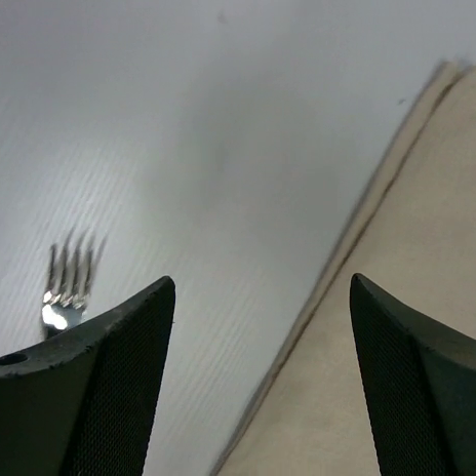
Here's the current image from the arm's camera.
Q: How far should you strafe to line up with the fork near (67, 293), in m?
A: 0.118 metres left
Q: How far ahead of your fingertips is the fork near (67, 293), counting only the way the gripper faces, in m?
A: Around 0.046 metres
